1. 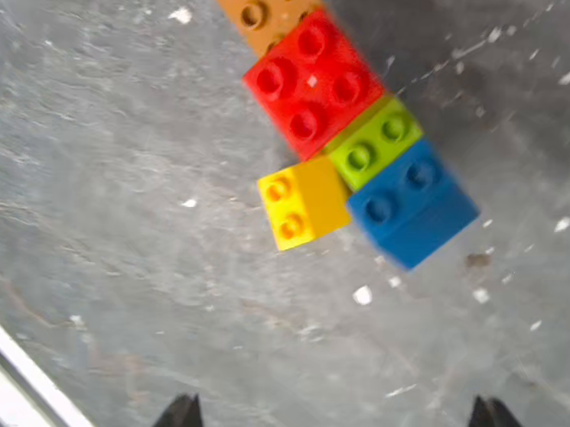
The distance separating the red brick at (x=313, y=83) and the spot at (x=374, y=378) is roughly 6 inches.
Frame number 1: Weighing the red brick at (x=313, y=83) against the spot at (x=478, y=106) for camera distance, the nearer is the red brick at (x=313, y=83).
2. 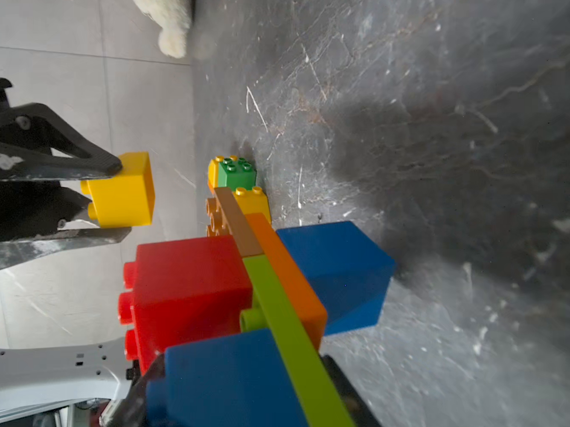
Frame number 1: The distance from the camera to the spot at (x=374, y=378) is 10 inches.
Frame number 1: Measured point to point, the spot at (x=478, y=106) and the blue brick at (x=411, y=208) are 4 inches apart.
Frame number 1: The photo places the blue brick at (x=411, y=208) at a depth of 6 inches.
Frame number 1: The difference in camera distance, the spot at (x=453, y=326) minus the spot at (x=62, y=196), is -2 inches.
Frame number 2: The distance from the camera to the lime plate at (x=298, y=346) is 3 inches.
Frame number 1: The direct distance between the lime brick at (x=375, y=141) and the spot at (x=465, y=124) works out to 4 inches.
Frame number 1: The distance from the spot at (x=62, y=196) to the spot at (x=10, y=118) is 2 inches.
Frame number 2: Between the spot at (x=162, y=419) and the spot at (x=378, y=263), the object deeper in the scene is the spot at (x=378, y=263).
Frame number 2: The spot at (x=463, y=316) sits 4 inches from the camera.
